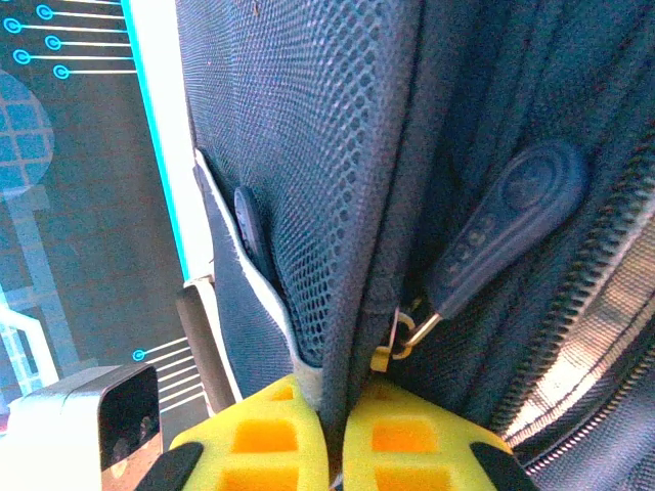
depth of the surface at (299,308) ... 86 mm.
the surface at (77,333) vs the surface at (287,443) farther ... The surface at (77,333).
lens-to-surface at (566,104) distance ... 61 mm.
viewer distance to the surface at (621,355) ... 74 mm.
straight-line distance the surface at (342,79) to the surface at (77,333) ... 665 mm.
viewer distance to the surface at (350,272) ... 68 mm.
